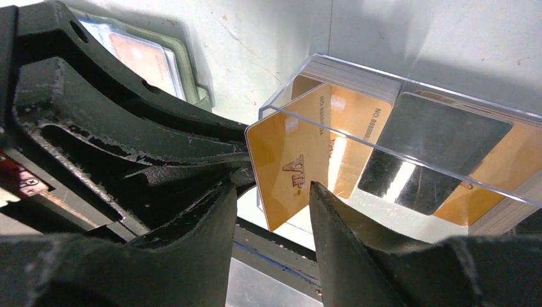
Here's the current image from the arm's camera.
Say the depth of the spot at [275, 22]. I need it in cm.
16.4 cm
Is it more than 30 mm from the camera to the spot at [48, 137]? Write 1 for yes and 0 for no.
1
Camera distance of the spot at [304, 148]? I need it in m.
0.147 m
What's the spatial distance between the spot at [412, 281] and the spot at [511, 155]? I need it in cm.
14.2 cm
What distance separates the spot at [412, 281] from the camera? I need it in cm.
4.4 cm
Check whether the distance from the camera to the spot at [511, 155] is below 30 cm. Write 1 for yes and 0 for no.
1
